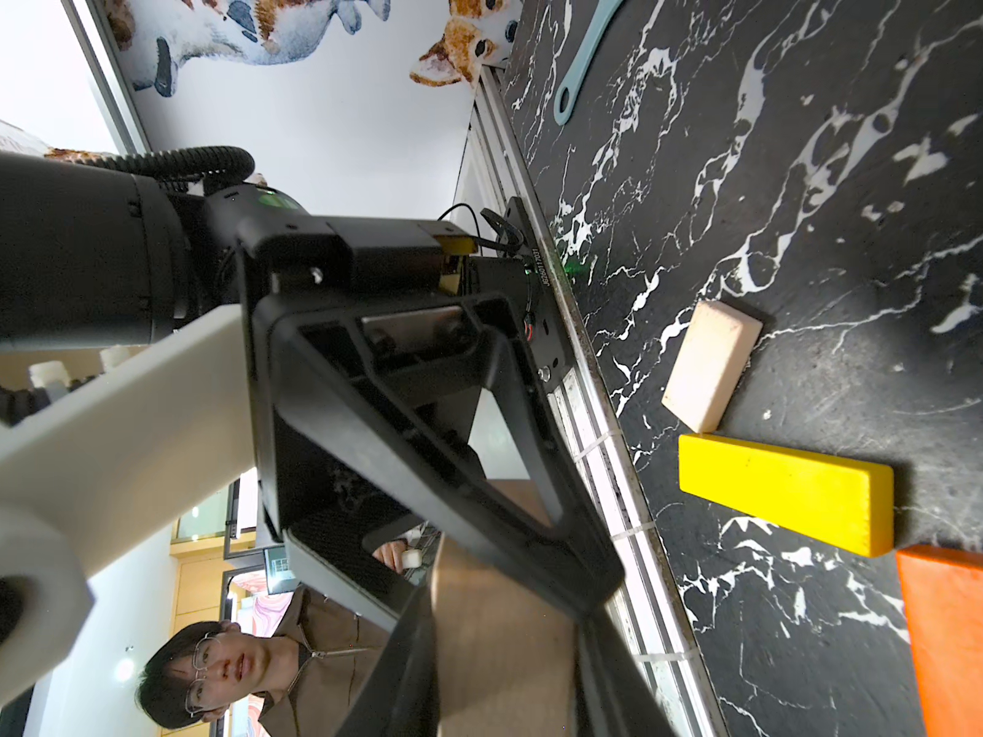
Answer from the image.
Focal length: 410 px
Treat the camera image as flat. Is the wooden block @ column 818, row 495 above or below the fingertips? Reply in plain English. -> In the camera image, the wooden block @ column 818, row 495 is above the fingertips.
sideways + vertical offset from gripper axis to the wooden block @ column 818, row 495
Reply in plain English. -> The sideways and vertical offset from the gripper's axis to the wooden block @ column 818, row 495 is 4.8 inches to the right and 1.0 inches down.
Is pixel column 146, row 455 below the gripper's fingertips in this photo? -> No.
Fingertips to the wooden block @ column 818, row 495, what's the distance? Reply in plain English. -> The separation between the fingertips and the wooden block @ column 818, row 495 measures 5.5 inches.
